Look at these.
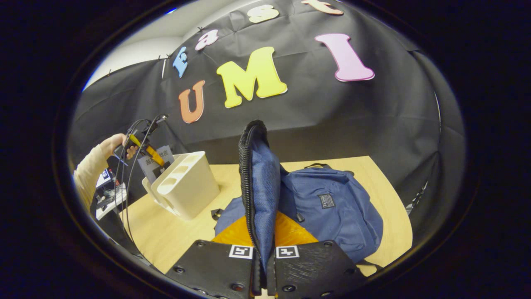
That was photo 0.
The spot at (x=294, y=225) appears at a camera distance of 10cm.
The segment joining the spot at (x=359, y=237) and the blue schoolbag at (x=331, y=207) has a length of 12cm.
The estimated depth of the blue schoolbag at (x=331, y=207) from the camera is 28cm.
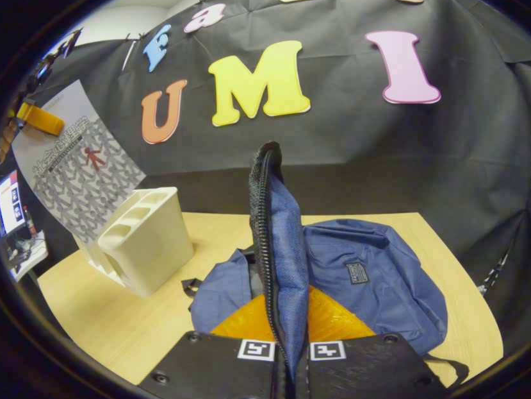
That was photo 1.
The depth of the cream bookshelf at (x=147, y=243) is 37cm.
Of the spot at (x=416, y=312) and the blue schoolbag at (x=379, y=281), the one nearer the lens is the spot at (x=416, y=312).
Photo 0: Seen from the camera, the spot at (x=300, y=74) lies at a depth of 48cm.
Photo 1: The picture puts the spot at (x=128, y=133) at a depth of 84cm.
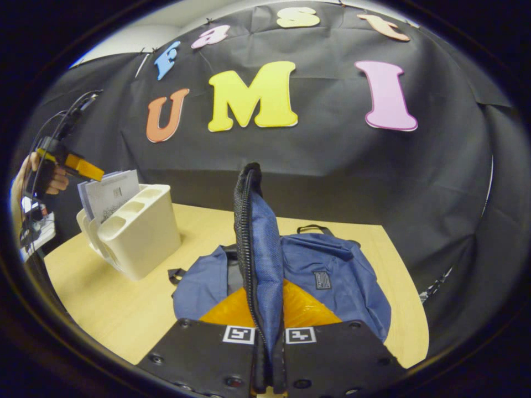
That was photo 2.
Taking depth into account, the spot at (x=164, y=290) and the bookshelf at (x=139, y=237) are 15cm apart.
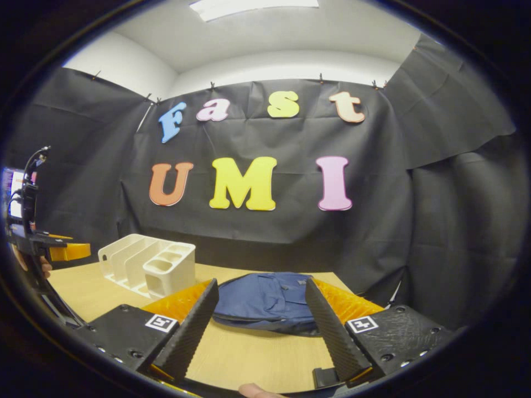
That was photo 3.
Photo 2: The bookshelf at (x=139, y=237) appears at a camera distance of 33cm.
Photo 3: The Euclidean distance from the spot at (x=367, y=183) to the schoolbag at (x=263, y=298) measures 81cm.
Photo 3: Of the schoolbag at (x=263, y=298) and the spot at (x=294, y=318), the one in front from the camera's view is the spot at (x=294, y=318).
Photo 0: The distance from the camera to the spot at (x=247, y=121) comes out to 69cm.
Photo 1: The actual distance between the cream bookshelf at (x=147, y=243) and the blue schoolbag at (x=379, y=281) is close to 44cm.
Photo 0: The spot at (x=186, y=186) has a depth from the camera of 38cm.
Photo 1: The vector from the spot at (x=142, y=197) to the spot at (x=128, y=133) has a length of 63cm.
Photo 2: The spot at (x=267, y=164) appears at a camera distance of 65cm.
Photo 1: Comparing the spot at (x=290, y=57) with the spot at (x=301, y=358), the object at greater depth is the spot at (x=290, y=57).
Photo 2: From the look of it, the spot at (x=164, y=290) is 31cm from the camera.
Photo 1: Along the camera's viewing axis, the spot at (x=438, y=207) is 52cm out.
